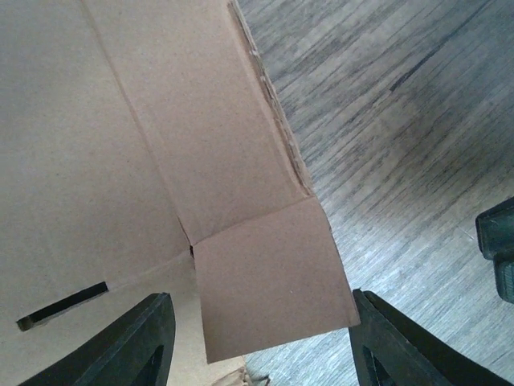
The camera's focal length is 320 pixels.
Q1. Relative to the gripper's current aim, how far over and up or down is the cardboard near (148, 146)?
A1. Left by 4.4cm and up by 3.8cm

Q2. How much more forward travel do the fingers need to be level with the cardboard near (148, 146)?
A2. 4.6cm

